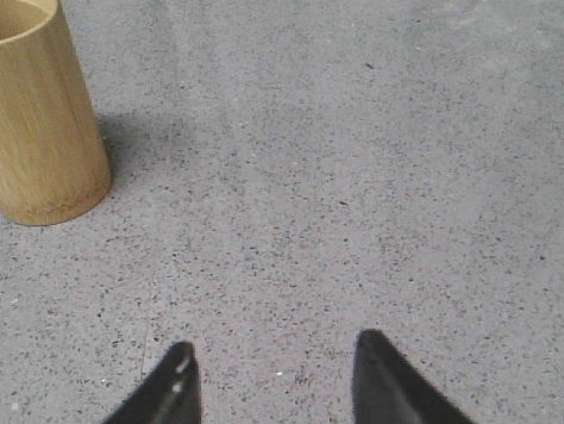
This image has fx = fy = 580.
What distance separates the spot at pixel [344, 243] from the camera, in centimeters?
36.9 cm.
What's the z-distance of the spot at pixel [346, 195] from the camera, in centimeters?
39.9 cm.
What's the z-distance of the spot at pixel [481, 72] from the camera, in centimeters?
50.4 cm.
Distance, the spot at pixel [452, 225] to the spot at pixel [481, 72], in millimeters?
189 mm.
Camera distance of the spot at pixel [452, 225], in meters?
0.379 m.
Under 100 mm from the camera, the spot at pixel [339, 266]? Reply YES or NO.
NO.
